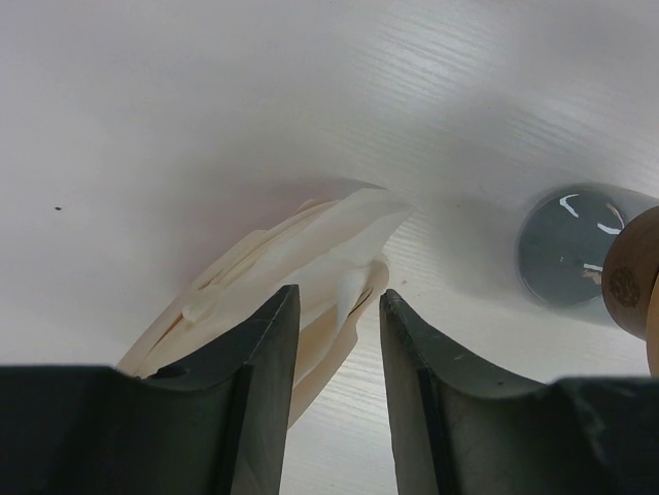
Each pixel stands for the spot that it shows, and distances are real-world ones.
Let me check the distance from point [58, 206] to point [110, 176]. Close to 3.9 cm.
Can you tell how far point [525, 57] is from the camera? I'd estimate 24.8 cm.
Point [143, 121] and point [567, 370]: how much farther off is the second one? That's about 4.4 cm.
What's the depth of point [58, 206] in this frame? The camera is 24.8 cm from point [58, 206].
What's the distance from my viewpoint to point [110, 176]? It's 24.6 cm away.
What distance is point [72, 151] from the camera at? Roughly 24.2 cm.
I want to know how far point [512, 204] is from the camera. 26.3 cm, roughly.
